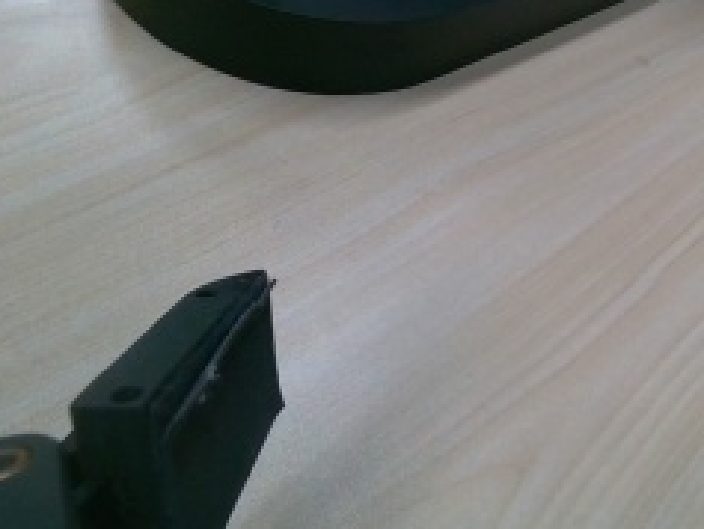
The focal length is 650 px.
the tray wall seen at [337, 37] z-depth:
19.2 cm
point-to-point distance the tray wall seen at [337, 37]–the point at [304, 224]:
5.7 cm
d(the point at [164, 497], the point at [485, 417]):
10.8 cm
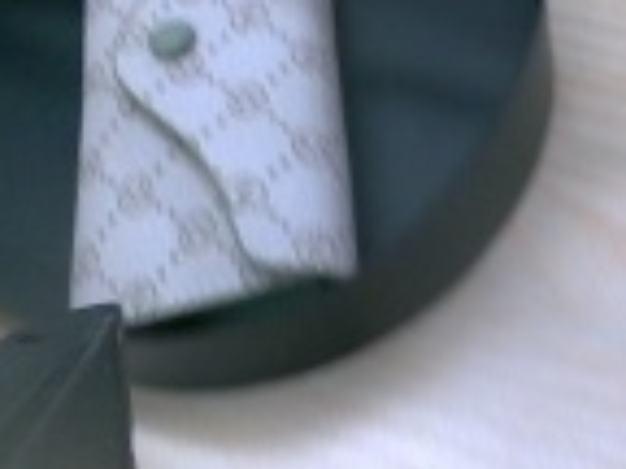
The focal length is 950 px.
the point at [580, 36] z-depth:
21.9 cm
point-to-point distance the pouch seen at [219, 106]–the point at [167, 49]:
2.1 cm
d(the point at [471, 23], the point at [510, 141]):
5.1 cm
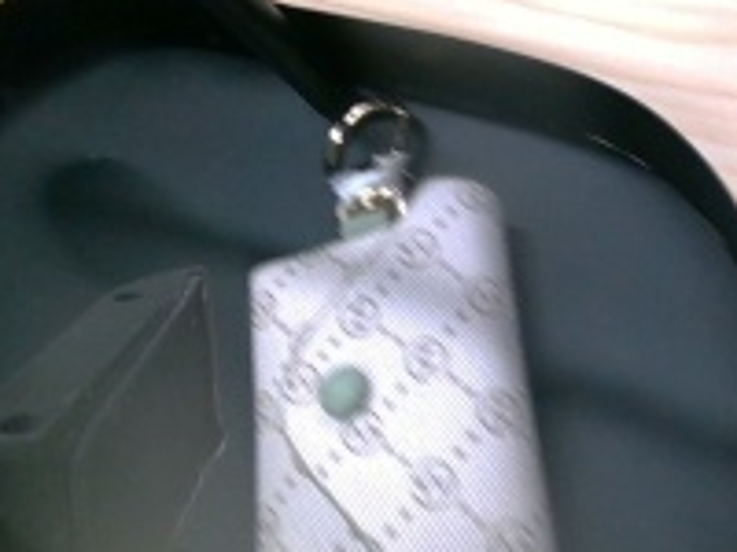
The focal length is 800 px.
the pouch seen at [410, 447] z-depth:
15.1 cm
point-to-point distance the metal clasp seen at [370, 152]–the point at [245, 517]:
9.7 cm
d(the point at [326, 193], the pouch seen at [410, 447]):
8.8 cm
